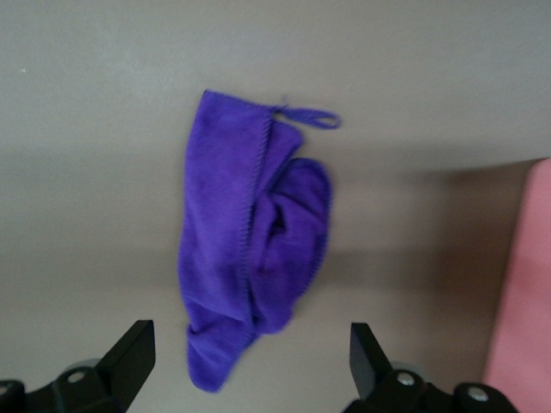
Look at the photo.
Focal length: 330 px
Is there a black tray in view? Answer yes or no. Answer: No.
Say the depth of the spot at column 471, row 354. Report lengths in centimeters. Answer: I'd say 28.4 centimeters.
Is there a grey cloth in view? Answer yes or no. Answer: No.
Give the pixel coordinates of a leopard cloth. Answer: I can't find the leopard cloth in this picture.
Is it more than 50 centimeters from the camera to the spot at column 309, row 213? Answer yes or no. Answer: No.
